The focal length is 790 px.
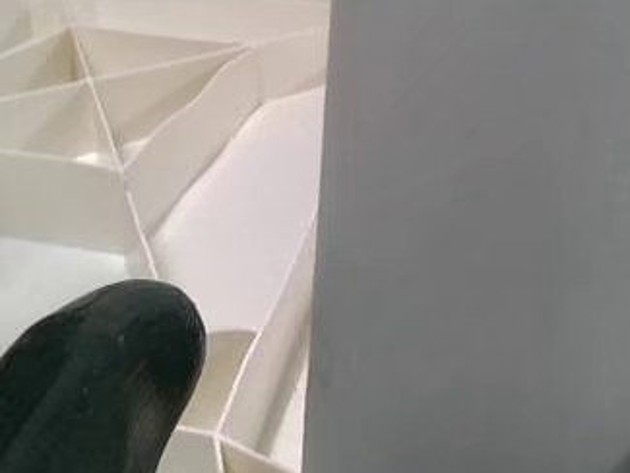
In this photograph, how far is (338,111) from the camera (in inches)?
2.75

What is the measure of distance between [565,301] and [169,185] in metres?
0.257

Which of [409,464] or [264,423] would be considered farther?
[264,423]

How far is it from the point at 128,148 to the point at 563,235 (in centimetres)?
31.5

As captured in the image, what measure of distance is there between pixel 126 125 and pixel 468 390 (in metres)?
0.320

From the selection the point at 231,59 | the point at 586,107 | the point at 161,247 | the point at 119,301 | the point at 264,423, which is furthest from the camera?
the point at 231,59

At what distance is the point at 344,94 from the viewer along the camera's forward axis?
0.068 meters

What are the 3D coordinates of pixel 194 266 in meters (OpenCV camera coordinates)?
(-0.038, 0.010, 0.255)

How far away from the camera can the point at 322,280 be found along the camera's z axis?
76mm

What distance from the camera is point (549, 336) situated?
2.51 inches

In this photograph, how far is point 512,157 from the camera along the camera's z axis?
60 mm

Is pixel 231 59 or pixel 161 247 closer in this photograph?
pixel 161 247

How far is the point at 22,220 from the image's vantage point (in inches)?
10.88

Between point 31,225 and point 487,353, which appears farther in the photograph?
point 31,225

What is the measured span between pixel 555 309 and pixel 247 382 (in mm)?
110

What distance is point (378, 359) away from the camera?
0.233ft

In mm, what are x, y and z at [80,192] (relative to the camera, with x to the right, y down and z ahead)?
(-80, -15, 273)

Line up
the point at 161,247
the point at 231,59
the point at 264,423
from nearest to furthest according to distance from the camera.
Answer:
the point at 264,423 < the point at 161,247 < the point at 231,59

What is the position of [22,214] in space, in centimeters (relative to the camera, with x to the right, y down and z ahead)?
(-10.1, -0.8, 27.7)

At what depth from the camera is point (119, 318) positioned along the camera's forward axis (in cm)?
8.3

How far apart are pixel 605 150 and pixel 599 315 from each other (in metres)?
0.014

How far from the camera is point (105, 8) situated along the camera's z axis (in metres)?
0.547
